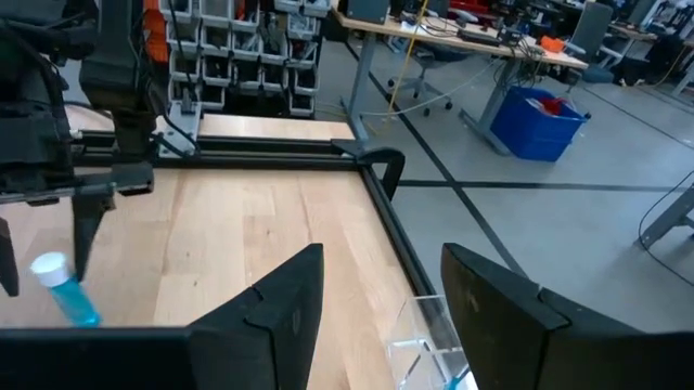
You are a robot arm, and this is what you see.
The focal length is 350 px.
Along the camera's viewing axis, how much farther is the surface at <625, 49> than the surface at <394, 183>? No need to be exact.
About 3.9 m.

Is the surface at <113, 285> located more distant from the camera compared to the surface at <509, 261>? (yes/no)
No.

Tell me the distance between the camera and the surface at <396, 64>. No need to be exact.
About 4.0 m.

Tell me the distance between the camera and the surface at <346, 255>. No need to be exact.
About 0.5 m.

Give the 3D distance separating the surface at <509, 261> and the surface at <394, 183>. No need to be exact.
About 1.4 m.

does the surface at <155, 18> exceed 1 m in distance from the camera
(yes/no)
Yes.

